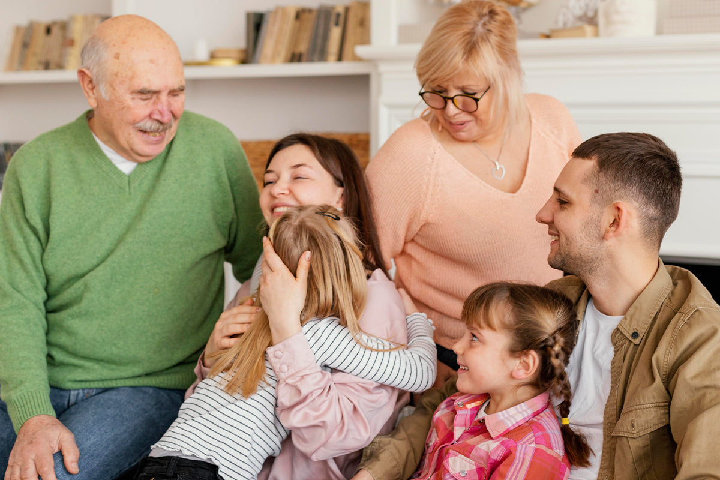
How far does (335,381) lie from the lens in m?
1.47

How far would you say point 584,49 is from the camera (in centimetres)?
242

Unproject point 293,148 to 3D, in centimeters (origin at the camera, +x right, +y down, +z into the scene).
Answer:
(-18, -25, 179)

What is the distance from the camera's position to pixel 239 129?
11.7ft

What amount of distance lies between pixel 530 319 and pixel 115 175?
4.08 feet

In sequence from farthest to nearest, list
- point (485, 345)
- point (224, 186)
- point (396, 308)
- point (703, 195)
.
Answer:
point (703, 195)
point (224, 186)
point (396, 308)
point (485, 345)

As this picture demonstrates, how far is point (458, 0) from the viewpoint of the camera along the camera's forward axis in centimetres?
283

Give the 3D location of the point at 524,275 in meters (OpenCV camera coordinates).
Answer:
(0.46, 0.10, 1.84)

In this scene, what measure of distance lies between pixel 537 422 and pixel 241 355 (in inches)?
25.5

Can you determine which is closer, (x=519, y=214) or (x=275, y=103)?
(x=519, y=214)

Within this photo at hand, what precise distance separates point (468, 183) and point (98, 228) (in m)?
1.05

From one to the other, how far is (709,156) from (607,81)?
45 cm

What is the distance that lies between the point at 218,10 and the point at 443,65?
2.15 m

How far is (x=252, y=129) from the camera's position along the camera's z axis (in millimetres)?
3545

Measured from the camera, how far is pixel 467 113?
176 cm

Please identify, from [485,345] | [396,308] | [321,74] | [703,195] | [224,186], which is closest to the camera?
[485,345]

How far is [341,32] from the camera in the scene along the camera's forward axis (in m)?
3.05

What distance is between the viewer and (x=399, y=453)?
1460mm

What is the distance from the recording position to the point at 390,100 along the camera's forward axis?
108 inches

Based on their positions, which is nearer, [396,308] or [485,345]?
[485,345]

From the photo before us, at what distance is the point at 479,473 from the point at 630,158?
0.69 meters

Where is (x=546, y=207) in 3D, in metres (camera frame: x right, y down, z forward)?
(0.40, -0.07, 1.42)

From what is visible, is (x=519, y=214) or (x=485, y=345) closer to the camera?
(x=485, y=345)
